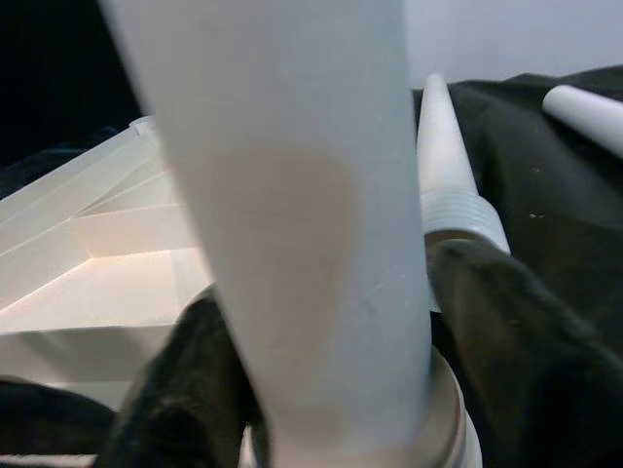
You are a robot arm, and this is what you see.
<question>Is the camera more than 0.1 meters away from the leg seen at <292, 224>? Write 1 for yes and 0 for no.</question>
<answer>0</answer>
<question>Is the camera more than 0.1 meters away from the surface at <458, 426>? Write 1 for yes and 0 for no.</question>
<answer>0</answer>
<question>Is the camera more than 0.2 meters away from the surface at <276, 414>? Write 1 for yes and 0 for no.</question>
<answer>0</answer>
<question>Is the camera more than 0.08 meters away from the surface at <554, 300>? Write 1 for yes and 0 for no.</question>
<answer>0</answer>
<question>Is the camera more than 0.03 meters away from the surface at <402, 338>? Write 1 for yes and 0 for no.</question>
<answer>1</answer>
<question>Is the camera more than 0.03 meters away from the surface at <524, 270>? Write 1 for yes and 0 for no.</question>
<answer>1</answer>
